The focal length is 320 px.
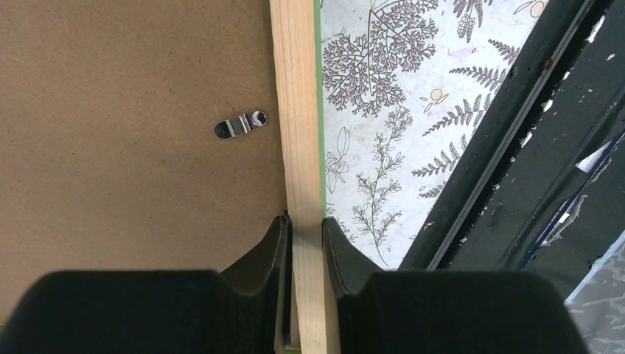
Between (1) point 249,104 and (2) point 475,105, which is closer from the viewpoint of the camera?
(1) point 249,104

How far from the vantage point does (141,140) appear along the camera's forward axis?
192 mm

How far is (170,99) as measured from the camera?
183 millimetres

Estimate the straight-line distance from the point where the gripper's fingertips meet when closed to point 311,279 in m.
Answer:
0.037

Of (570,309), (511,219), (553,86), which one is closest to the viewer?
(553,86)

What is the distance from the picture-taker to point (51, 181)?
0.205 metres

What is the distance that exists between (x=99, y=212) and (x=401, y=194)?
8.40 inches

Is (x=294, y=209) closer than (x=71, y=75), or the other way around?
(x=294, y=209)

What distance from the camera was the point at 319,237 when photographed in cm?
15.2

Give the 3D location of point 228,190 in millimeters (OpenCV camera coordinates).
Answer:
(-55, 7, 203)

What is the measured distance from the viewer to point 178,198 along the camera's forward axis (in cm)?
20.7

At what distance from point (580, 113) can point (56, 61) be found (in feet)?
1.078

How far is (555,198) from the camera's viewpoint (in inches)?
9.50

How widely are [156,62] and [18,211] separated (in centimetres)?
15.1

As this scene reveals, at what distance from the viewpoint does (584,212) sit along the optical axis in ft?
0.802

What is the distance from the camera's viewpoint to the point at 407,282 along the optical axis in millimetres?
33

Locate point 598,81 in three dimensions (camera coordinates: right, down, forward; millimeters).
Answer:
(187, -65, 206)

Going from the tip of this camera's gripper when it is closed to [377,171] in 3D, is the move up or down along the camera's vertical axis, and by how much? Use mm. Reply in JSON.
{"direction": "up", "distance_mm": 25}

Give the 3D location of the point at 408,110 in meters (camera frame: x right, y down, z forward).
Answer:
(0.063, -0.047, 0.211)

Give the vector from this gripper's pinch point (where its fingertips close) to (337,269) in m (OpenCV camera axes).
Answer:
(0.008, 0.005, -0.066)

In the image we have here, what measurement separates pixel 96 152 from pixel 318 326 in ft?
0.562

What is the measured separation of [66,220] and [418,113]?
0.252 meters

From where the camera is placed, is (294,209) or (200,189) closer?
(294,209)

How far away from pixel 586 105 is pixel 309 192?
0.206 meters

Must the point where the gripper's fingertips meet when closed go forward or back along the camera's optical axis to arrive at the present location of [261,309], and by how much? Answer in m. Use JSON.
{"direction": "back", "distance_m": 0.097}

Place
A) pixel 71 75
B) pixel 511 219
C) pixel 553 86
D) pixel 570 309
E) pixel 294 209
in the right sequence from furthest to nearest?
pixel 570 309 > pixel 511 219 > pixel 553 86 > pixel 71 75 > pixel 294 209

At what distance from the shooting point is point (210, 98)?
18.1 centimetres
